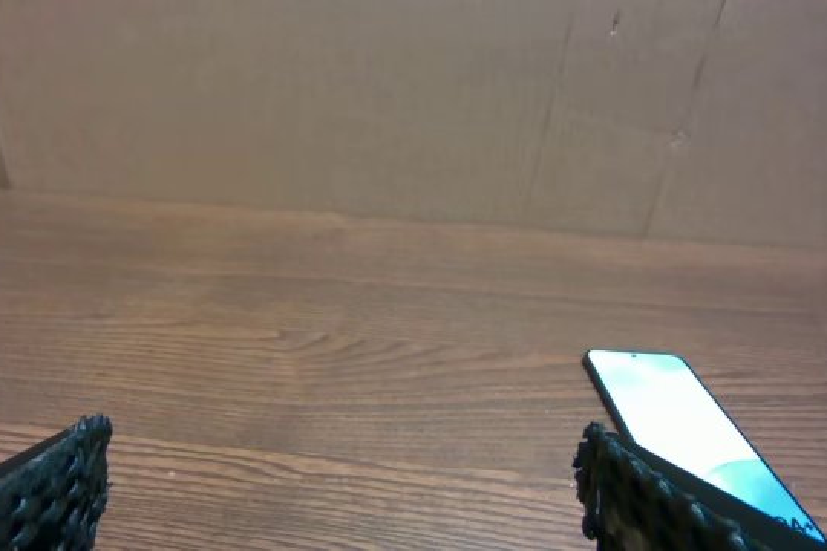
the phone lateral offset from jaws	Right: 8.4 inches.
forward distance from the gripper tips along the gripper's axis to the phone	7.3 inches.
